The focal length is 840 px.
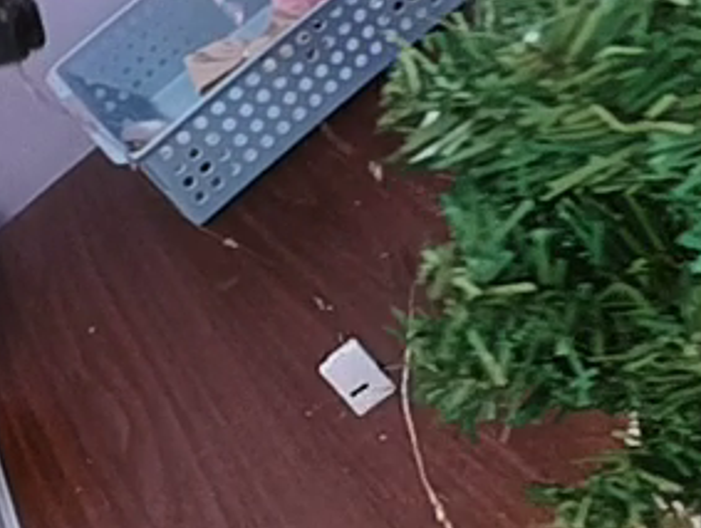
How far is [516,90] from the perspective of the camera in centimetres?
16.2

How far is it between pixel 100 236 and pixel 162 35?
0.624 feet

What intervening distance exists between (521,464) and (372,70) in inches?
12.75

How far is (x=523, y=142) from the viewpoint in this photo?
174 millimetres

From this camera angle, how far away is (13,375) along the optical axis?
57.2cm

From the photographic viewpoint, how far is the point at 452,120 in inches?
7.25

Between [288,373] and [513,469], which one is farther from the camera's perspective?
[288,373]

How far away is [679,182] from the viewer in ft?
0.502

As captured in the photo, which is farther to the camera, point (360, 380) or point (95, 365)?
point (95, 365)

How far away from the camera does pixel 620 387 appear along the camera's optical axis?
6.53 inches

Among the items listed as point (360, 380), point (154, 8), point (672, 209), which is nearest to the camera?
point (672, 209)

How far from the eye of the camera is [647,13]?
15.1cm

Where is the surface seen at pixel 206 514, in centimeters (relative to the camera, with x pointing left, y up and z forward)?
(7.6, -13.4, 43.2)

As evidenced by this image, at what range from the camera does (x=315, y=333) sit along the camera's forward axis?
1.570ft

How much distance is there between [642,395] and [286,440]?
0.301 metres

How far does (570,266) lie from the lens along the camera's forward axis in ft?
0.548

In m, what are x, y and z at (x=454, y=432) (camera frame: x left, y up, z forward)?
(-0.050, -0.082, 0.402)

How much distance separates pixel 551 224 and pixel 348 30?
42.1 centimetres

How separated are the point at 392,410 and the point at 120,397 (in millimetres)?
187

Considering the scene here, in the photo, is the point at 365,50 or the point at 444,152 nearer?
the point at 444,152

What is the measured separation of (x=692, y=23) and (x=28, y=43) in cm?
15.0

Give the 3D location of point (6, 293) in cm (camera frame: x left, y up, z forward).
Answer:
(27.6, -2.6, 63.8)

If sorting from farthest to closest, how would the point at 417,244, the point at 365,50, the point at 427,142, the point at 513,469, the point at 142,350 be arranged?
1. the point at 365,50
2. the point at 142,350
3. the point at 417,244
4. the point at 513,469
5. the point at 427,142
